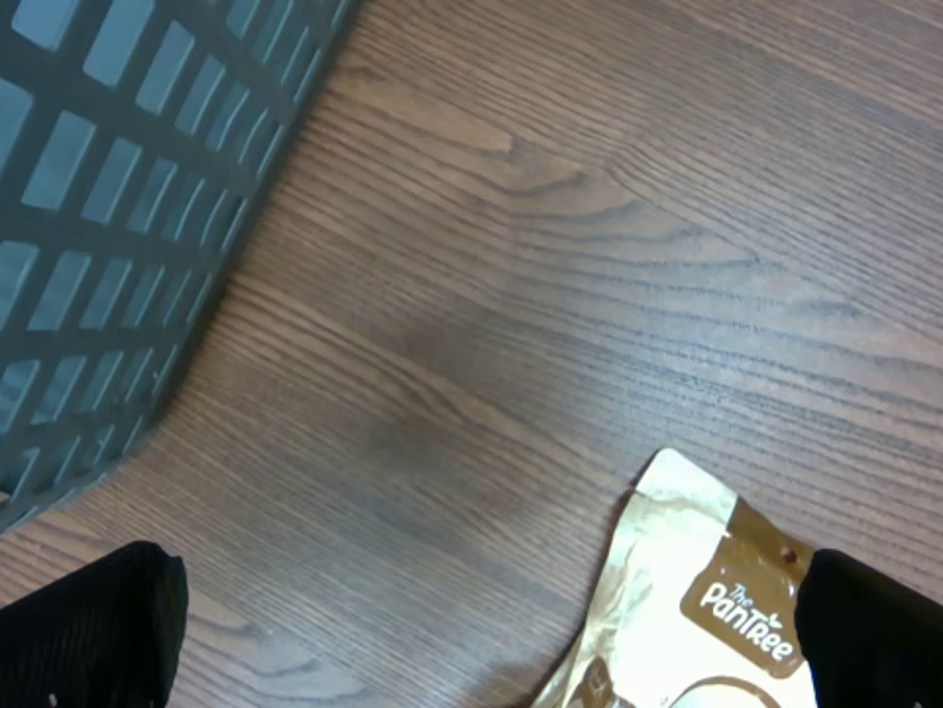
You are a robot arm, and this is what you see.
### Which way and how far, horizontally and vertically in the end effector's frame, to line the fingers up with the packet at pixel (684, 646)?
right: 10 cm, then down: 18 cm

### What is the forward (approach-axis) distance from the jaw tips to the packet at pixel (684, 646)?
14 cm

